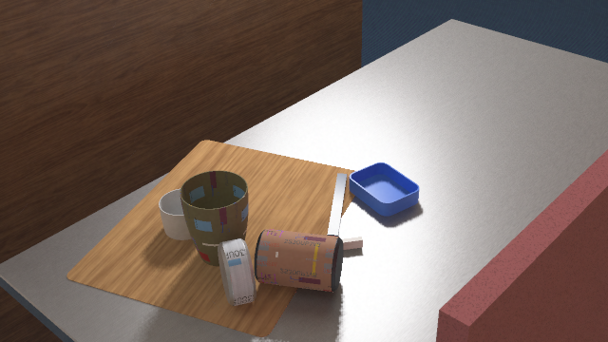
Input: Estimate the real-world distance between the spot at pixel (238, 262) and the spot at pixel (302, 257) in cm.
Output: 8.5 centimetres
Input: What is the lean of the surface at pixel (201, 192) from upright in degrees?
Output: 4 degrees
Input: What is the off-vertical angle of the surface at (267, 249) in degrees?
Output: 55 degrees
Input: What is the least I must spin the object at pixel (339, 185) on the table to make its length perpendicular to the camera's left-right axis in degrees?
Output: 8 degrees
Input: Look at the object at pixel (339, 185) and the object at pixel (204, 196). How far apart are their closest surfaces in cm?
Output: 12.2 centimetres
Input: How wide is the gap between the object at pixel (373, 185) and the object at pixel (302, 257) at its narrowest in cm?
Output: 13.8 centimetres
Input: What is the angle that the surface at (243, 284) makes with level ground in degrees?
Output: 73 degrees
